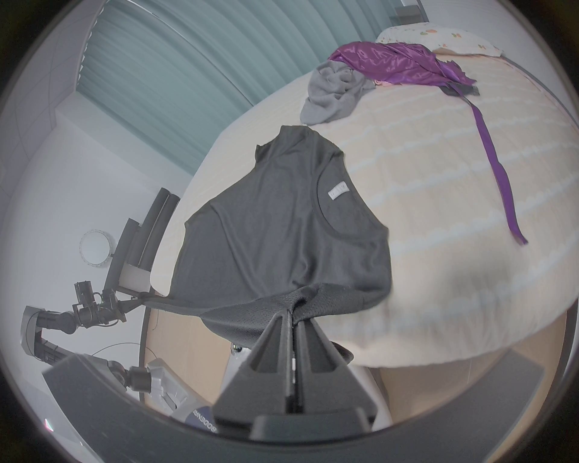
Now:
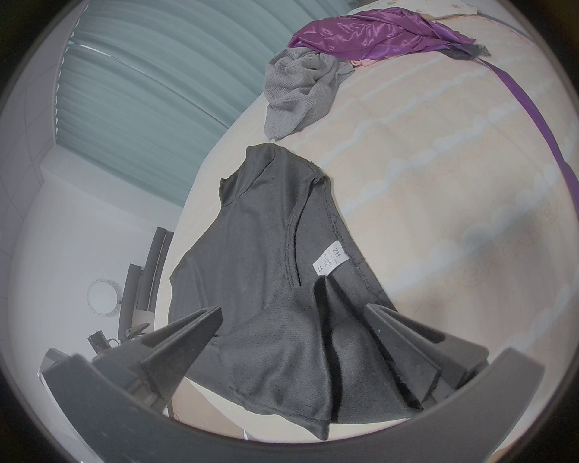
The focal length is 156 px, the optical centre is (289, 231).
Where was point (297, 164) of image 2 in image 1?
[324, 142]
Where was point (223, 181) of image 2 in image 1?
[258, 146]
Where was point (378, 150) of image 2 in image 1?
[374, 143]
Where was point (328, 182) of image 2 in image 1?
[342, 154]
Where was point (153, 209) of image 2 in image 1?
[159, 169]
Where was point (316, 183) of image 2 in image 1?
[335, 155]
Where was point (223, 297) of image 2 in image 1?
[254, 222]
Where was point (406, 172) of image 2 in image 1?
[385, 155]
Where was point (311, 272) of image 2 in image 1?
[327, 199]
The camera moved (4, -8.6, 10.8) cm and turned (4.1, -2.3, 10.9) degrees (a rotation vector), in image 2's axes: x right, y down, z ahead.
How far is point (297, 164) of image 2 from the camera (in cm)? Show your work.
Same point in image 1: (324, 142)
Lens distortion: too large to triangulate
Estimated depth ≈ 19.7 cm
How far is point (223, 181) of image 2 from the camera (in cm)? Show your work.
Same point in image 1: (258, 146)
Lens distortion: too large to triangulate
Estimated depth ≈ 35.5 cm
